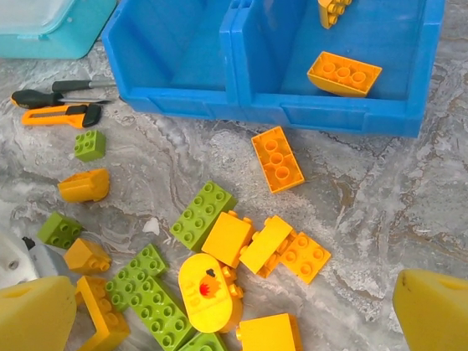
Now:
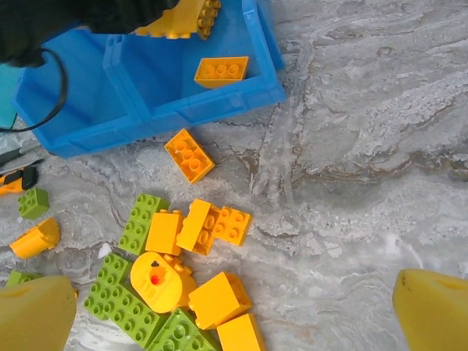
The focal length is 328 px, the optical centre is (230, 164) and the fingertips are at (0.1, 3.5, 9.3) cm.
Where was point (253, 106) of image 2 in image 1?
[373, 131]
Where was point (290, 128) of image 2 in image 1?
[405, 169]
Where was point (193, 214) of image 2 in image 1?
[268, 231]
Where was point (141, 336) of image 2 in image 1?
[169, 342]
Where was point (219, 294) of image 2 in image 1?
[277, 338]
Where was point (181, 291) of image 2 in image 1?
[229, 316]
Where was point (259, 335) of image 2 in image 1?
out of view
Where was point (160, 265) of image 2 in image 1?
[216, 277]
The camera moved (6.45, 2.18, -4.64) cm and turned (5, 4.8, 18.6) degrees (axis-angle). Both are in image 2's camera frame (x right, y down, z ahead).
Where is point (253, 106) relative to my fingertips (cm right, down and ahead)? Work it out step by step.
In image 1: (373, 131)
Lens distortion: small
With the camera's turn undone = (373, 131) rotated by (-5, -4.8, -18.6) degrees = (328, 122)
Parallax in x = 328 - 253 = 75 px
Pixels from centre = 328 - 230 = 98 px
Depth = (focal length * move right - pixels from centre * move ahead) / parallax = (328 * 6.45 - 98 * (-4.64)) / 75 = (2115.6 - (-454.72)) / 75 = 2570.32 / 75 = 34.3 cm
Right of the camera = (x - centre x) * depth / focal length = (253 - 230) * 34.3 / 328 = 2.4 cm
Down from the camera = (y - centre y) * depth / focal length = (106 - 164) * 34.3 / 328 = -6.1 cm
Offset = (right, down, depth) - fingertips = (2.4, -6.1, 34.3) - (0.1, 3.5, 9.3) = (2.3, -9.6, 25.0) cm
Is that point where the fingertips would close? no
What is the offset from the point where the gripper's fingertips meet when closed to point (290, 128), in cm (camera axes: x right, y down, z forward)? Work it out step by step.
In image 1: (405, 169)
Lens distortion: small
With the camera's turn undone = (405, 169) rotated by (-5, -4.8, -18.6) degrees = (369, 147)
Parallax in x = 369 - 290 = 79 px
Pixels from centre = 369 - 230 = 139 px
Depth = (focal length * move right - pixels from centre * move ahead) / parallax = (328 * 6.45 - 139 * (-4.64)) / 79 = (2115.6 - (-644.96)) / 79 = 2760.56 / 79 = 34.9 cm
Right of the camera = (x - centre x) * depth / focal length = (290 - 230) * 34.9 / 328 = 6.4 cm
Down from the camera = (y - centre y) * depth / focal length = (128 - 164) * 34.9 / 328 = -3.8 cm
Offset = (right, down, depth) - fingertips = (6.4, -3.8, 34.9) - (0.1, 3.5, 9.3) = (6.3, -7.3, 25.6) cm
Is that point where the fingertips would close? no
